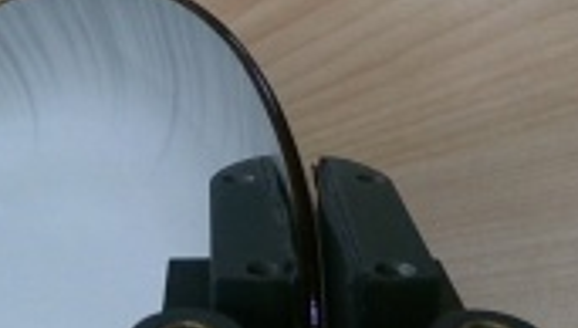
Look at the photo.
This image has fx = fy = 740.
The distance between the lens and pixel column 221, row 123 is 6.2 in.
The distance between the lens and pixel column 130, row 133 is 6.9 in.
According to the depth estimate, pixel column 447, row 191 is 6.7 in from the camera.
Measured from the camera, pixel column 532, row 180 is 6.5 in away.
